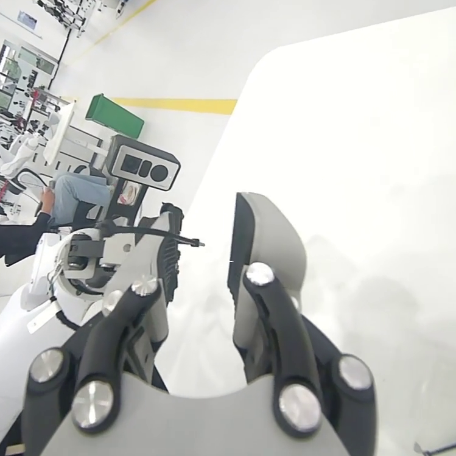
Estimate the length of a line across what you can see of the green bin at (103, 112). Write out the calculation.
Actual size ~ 47.7 cm
Edges: (90, 105), (141, 126)
Size in pixels = sqrt((141 - 90)**2 + (126 - 105)**2) = 55 px
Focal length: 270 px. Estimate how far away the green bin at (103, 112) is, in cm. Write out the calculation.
Distance = focal length * actual size / size in pixels = 270 * 47.7 / 55 = 234.2 cm
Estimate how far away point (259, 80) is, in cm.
49.0
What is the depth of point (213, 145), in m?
1.669
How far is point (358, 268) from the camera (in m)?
0.278
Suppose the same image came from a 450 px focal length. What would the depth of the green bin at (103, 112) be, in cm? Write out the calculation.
Distance = focal length * actual size / size in pixels = 450 * 47.7 / 55 = 390.3 cm
